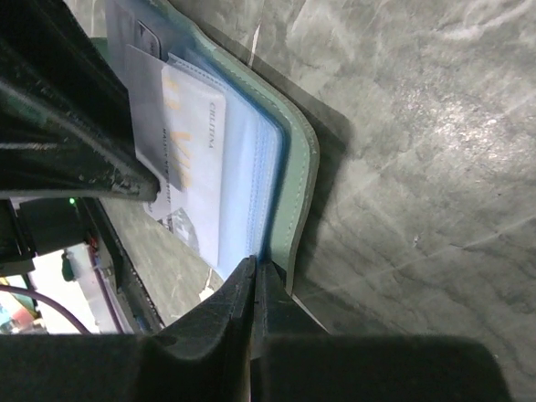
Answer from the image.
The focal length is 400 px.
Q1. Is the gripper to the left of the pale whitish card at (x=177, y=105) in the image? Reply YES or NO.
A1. NO

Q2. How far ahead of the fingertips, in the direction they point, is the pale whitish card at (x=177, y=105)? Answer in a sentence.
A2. Depth-wise, along the approach, the pale whitish card at (x=177, y=105) lies in front of the fingers by 1.8in.

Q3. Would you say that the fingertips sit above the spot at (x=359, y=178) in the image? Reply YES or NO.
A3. NO.

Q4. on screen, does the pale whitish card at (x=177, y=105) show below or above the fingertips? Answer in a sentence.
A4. The pale whitish card at (x=177, y=105) appears above the fingertips in the camera image.

